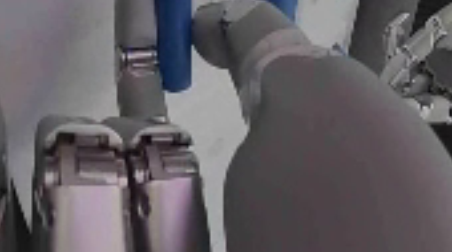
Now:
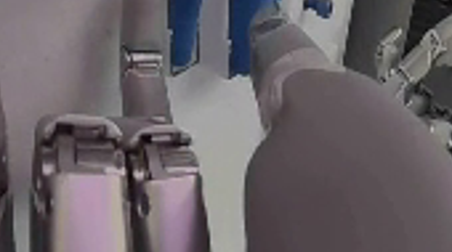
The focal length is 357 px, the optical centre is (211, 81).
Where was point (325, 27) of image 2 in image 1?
[337, 5]
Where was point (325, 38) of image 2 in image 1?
[335, 16]
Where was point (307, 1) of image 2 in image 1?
out of view
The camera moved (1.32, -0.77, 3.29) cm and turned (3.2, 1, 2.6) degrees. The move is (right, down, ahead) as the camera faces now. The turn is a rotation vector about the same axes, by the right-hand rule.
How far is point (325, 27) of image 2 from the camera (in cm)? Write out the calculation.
Same point in image 1: (337, 5)
Lens distortion: too large to triangulate
Estimated depth ≈ 30.0 cm
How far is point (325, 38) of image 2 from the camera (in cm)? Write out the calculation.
Same point in image 1: (335, 16)
Lens distortion: too large to triangulate
Estimated depth ≈ 30.6 cm
